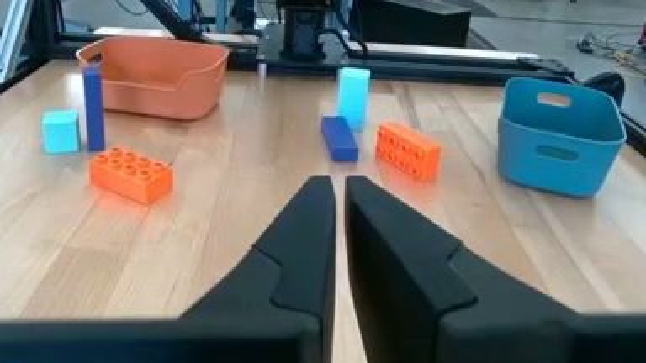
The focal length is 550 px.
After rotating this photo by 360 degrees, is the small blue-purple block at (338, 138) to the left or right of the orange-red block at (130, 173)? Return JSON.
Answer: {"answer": "right"}
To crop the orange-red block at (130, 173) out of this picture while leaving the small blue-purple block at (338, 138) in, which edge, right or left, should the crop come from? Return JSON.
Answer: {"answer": "left"}
